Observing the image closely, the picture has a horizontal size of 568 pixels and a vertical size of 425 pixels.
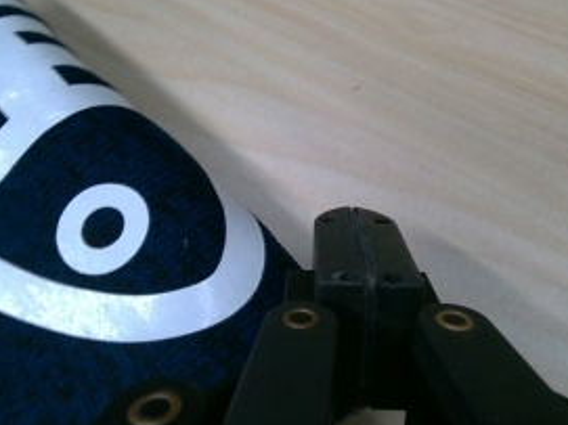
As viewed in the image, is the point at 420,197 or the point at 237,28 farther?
the point at 237,28

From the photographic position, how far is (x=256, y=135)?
14.9cm

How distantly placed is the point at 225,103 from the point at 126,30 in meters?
0.058

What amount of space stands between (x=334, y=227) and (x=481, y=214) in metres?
0.053

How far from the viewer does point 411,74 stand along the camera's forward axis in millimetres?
145

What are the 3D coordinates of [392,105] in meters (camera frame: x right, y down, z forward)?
(0.035, -0.034, 0.143)

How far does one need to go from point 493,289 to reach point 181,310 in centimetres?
8.0

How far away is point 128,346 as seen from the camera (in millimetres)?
81

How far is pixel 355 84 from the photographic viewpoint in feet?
0.487

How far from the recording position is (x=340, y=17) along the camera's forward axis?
0.160 m

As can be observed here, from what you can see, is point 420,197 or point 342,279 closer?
point 342,279

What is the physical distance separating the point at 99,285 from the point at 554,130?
0.129m

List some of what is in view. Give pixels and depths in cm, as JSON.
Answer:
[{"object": "printed cloth", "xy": [19, 327], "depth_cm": 10.3}]

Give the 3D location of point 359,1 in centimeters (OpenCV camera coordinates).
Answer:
(2.7, -7.6, 16.1)

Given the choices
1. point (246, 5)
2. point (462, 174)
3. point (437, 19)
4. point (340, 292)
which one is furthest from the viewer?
point (246, 5)

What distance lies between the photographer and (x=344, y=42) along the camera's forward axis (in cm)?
15.6

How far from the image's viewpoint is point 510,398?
2.07 inches

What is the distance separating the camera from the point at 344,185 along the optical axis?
0.447ft
